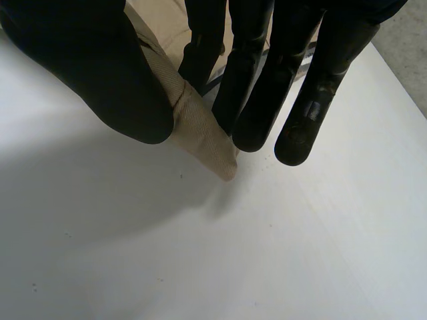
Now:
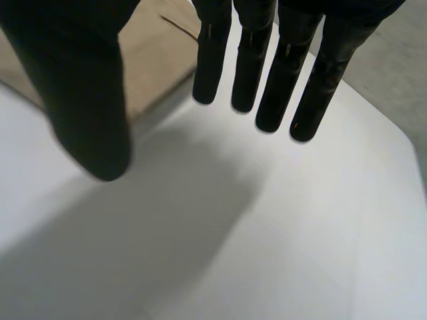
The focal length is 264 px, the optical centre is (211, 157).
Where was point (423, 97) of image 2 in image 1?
out of view
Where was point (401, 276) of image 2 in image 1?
out of view
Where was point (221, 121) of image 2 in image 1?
[365, 221]
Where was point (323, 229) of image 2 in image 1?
out of view
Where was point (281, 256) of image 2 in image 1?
out of view
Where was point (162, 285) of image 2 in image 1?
out of view
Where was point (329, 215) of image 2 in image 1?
out of view
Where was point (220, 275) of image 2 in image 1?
out of view
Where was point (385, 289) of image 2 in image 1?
out of view
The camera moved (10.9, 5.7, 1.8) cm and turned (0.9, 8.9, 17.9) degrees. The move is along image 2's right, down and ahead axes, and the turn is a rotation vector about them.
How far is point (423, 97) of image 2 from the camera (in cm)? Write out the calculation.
In image 1: out of view, so can't triangulate
Estimated depth: about 56.0 cm
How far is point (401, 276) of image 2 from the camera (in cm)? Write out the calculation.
In image 1: out of view, so can't triangulate
Estimated depth: about 28.1 cm
